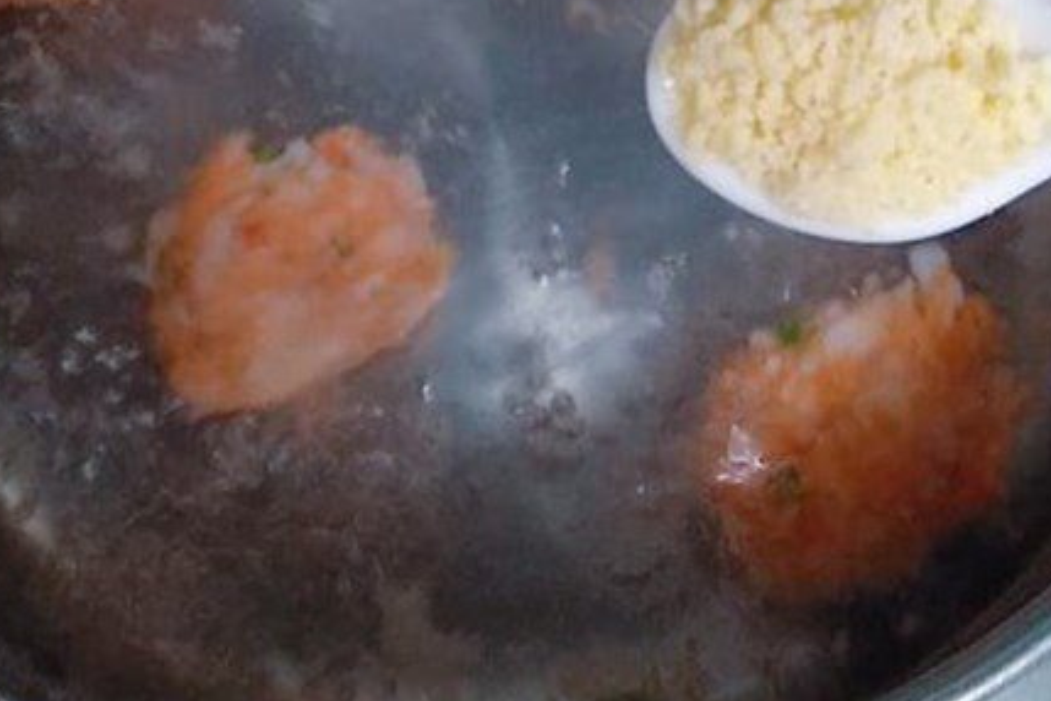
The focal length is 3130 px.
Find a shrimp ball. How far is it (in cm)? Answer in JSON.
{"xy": [858, 435], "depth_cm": 35.0}
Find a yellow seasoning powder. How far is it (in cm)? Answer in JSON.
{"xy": [853, 82], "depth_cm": 33.6}
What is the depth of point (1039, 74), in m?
0.33
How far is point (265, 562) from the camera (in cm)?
34.6
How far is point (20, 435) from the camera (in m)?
0.35
